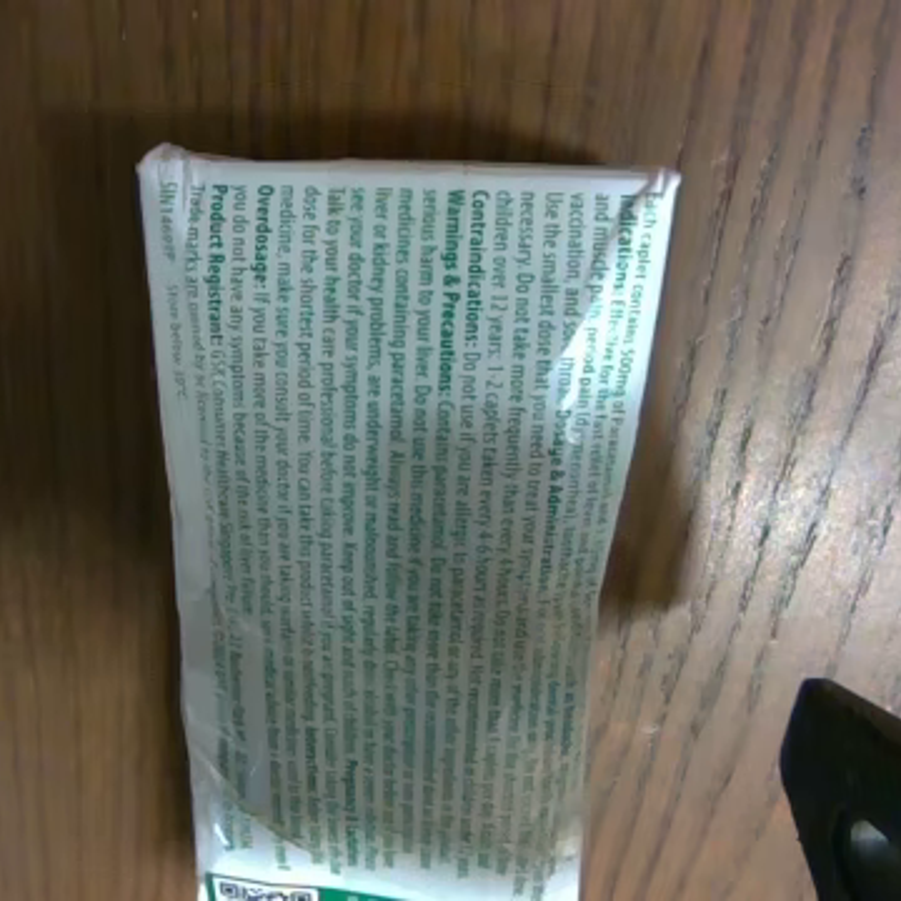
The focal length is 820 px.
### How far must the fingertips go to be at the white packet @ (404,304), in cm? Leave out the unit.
5.2

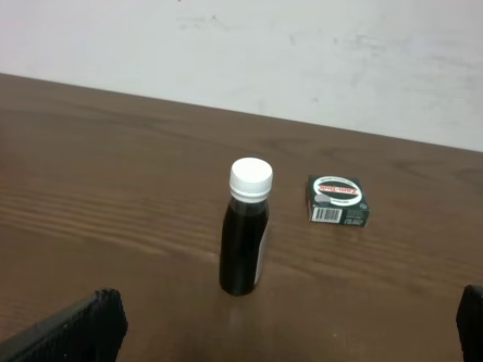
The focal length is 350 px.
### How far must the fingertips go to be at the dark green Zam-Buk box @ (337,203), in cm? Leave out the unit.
29.2

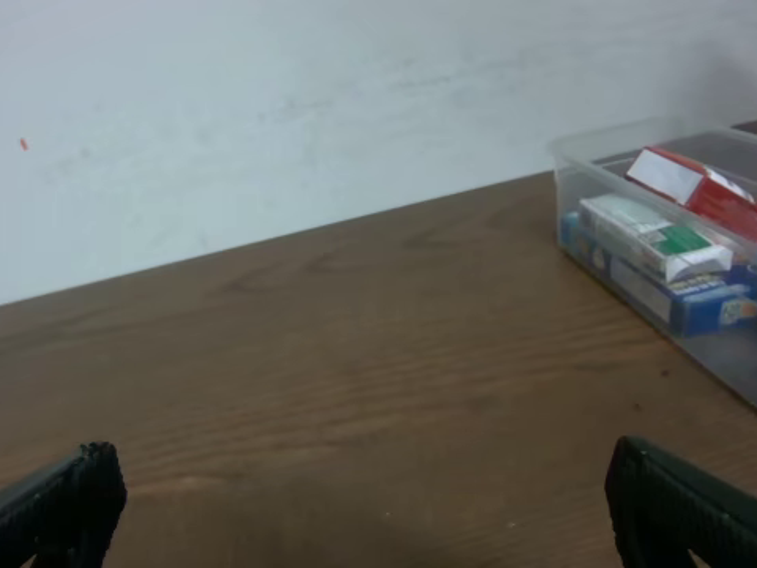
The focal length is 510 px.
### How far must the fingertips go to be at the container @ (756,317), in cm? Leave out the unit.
30.0

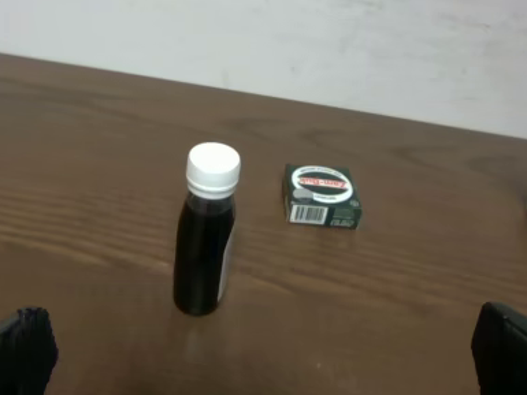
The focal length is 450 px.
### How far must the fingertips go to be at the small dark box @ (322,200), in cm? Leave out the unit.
29.1

